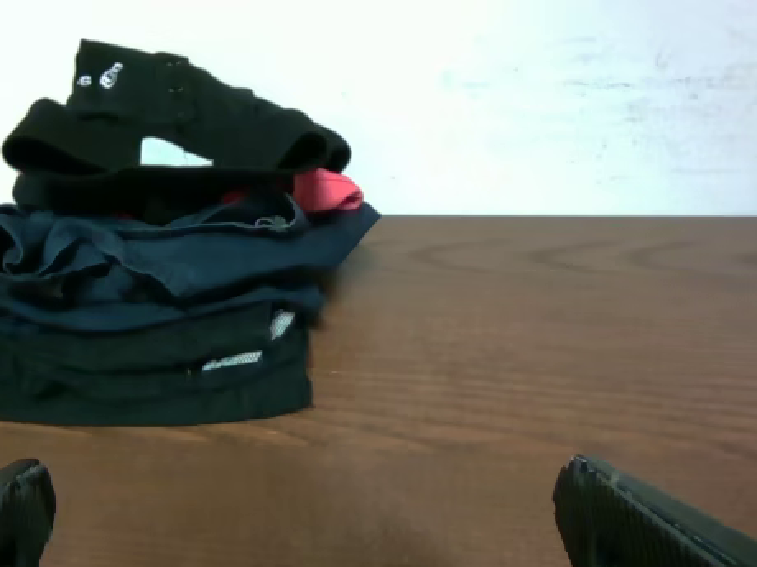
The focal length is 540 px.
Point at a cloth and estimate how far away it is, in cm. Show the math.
Pixel: (147, 99)
Endpoints: (25, 118), (342, 167)
Size in pixels = sqrt((342 - 25)^2 + (167 - 118)^2) = 321 px
True size ≈ 22.1 cm
Depth = focal length * true size / size in pixels = 540 * 22.1 / 321 = 37.2 cm
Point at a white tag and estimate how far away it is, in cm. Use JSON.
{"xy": [162, 155], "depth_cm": 34.8}
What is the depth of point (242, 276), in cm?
34.9
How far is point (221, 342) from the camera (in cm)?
34.8
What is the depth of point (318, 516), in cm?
28.1
